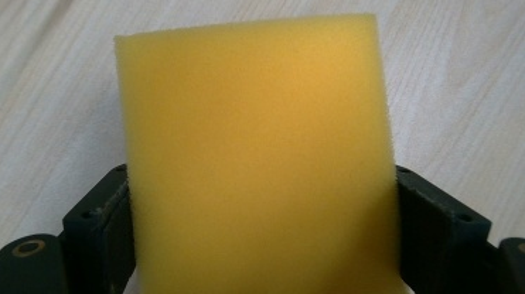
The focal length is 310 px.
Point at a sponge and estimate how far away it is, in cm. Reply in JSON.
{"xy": [256, 180], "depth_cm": 7.1}
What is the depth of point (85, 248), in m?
0.065
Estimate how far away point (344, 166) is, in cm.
7.2
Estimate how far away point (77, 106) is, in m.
0.116
